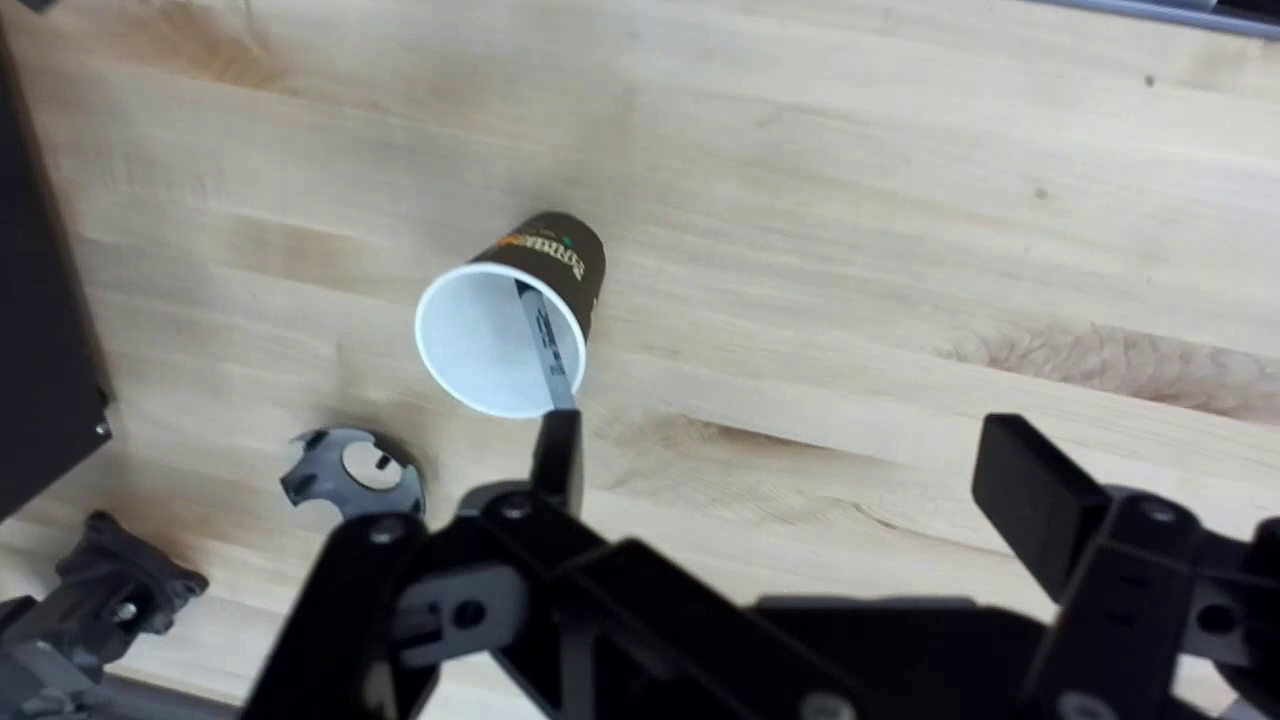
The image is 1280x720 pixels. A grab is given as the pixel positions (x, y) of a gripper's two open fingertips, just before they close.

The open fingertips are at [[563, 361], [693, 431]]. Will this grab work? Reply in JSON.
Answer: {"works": false, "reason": "finger_hits_object"}

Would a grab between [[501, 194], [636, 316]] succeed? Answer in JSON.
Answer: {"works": false, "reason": "slips"}

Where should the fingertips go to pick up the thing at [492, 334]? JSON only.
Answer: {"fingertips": [[475, 228], [612, 340]]}

